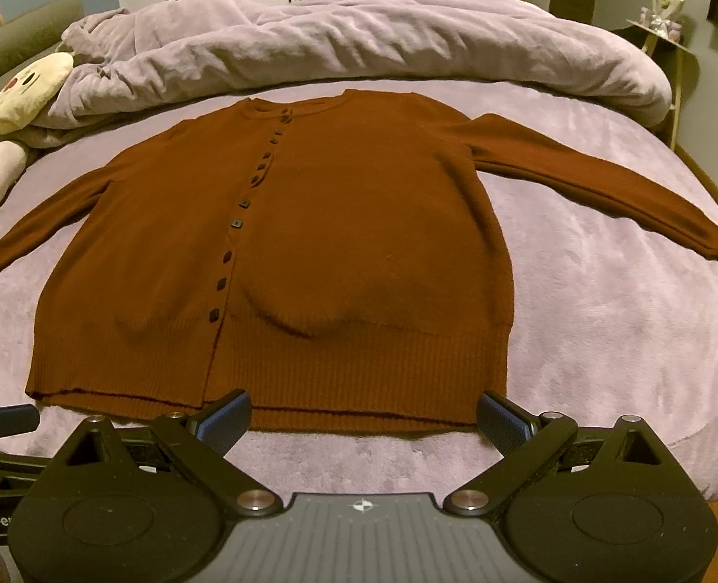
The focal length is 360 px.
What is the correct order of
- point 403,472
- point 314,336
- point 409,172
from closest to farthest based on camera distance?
1. point 403,472
2. point 314,336
3. point 409,172

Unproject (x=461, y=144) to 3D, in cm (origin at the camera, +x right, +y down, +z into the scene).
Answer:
(11.8, -17.1, 38.4)

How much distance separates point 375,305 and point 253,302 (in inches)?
3.62

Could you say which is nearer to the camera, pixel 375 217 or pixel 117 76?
pixel 375 217

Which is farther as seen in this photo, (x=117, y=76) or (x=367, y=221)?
(x=117, y=76)

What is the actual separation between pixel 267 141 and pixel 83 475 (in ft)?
1.508

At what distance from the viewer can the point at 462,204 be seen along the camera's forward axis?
0.326 metres

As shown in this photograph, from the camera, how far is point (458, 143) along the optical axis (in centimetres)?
38.7

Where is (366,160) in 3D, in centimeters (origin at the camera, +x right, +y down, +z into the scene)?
(0.8, -14.6, 38.6)

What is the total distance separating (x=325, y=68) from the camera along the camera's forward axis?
589 millimetres

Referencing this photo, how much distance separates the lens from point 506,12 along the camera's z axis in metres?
0.650

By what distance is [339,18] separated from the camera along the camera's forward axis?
0.559 meters

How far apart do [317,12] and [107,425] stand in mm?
790

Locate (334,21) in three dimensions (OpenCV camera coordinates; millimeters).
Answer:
(-48, -521, 555)

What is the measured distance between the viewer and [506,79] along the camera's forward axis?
572 millimetres

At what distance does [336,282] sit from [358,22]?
23.04 inches

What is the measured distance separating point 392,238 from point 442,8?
0.585 metres

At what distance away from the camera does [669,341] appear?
22.3 centimetres

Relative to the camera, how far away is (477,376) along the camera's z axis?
22.7 centimetres

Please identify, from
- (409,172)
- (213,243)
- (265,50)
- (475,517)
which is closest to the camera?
(475,517)

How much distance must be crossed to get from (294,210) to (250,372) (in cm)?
16.2

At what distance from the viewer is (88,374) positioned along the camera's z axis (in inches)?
9.66

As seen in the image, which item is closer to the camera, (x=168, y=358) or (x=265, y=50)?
(x=168, y=358)
